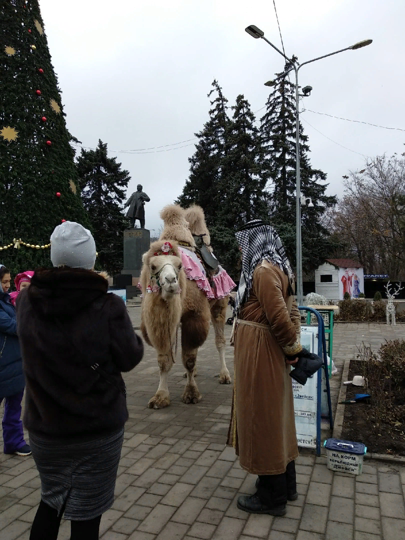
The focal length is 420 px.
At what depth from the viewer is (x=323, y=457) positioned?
393 cm

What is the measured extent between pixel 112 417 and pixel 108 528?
138cm

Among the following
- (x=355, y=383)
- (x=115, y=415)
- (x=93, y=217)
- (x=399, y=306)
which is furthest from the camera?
(x=93, y=217)

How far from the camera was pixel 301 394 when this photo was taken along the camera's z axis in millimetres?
4164

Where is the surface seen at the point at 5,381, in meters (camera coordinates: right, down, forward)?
(-1.75, 0.99, 3.74)

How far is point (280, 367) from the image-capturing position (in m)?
2.93

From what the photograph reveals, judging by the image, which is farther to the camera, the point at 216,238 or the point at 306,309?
the point at 216,238

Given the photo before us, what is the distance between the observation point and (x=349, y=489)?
3.32 meters

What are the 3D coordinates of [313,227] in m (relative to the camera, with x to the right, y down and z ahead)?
(7.55, -2.88, 28.64)

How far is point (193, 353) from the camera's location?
5863mm

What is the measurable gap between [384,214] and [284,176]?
9.70 meters

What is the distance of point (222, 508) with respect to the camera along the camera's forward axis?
3100 mm

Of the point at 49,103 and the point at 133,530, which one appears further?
the point at 49,103

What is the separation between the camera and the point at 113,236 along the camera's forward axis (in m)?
32.9

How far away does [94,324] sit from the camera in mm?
1955

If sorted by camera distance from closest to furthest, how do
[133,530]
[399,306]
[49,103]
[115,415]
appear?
[115,415], [133,530], [49,103], [399,306]

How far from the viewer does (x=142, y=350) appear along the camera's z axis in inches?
83.7

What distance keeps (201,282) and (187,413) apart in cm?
176

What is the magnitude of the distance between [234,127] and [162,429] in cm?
2632

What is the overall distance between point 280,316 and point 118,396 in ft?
3.96

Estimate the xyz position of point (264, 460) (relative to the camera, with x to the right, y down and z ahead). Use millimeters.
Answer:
(425, 1309, 2889)

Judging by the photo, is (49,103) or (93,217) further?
(93,217)

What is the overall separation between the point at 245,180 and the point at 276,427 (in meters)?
25.9
